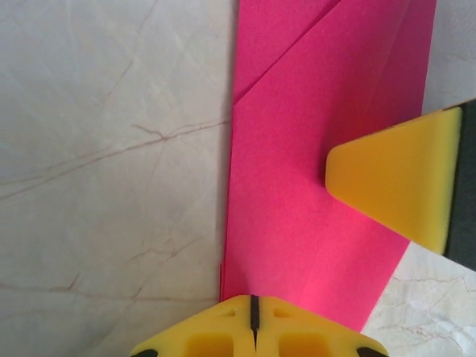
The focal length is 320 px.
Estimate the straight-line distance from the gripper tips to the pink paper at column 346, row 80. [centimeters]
8.0
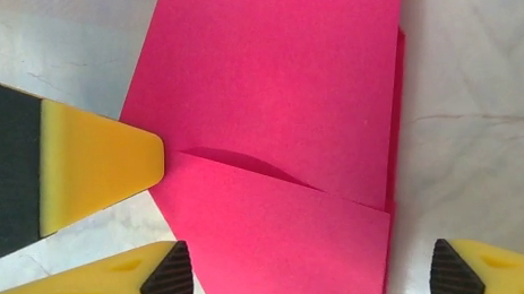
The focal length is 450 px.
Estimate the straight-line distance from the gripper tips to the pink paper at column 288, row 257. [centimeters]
4.1
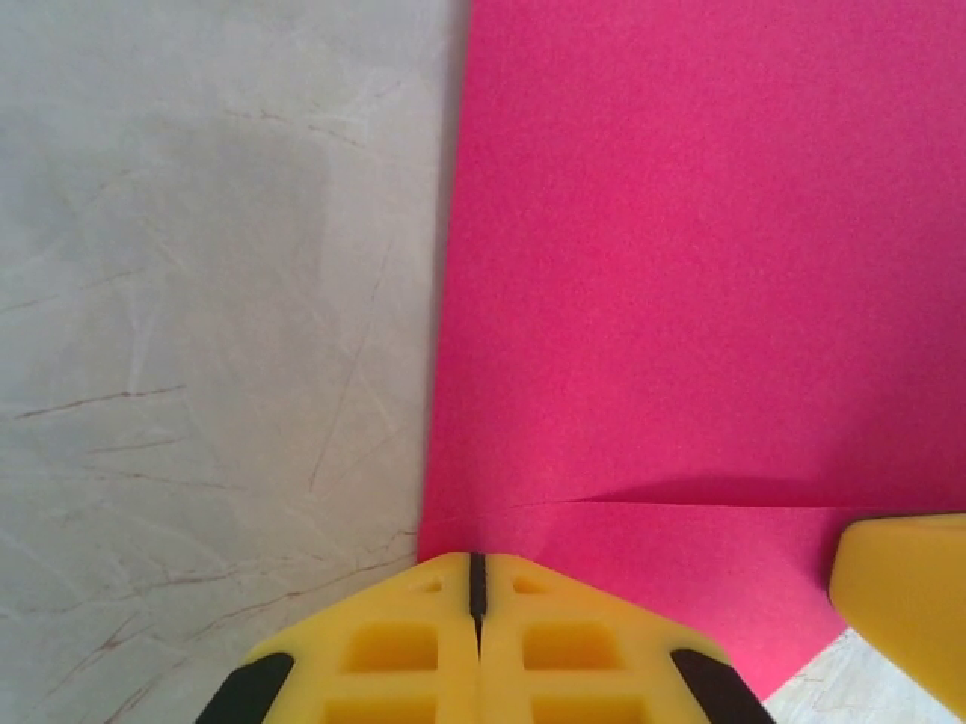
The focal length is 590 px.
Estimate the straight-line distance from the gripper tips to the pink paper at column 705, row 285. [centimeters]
6.1
